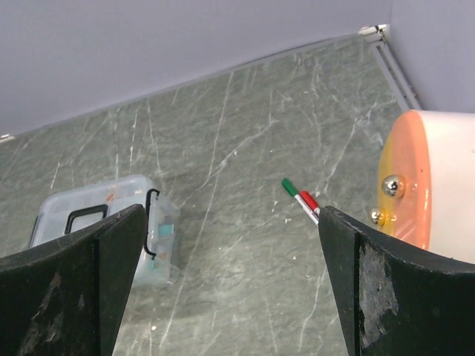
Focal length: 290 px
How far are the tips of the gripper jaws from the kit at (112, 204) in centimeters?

38.9 cm

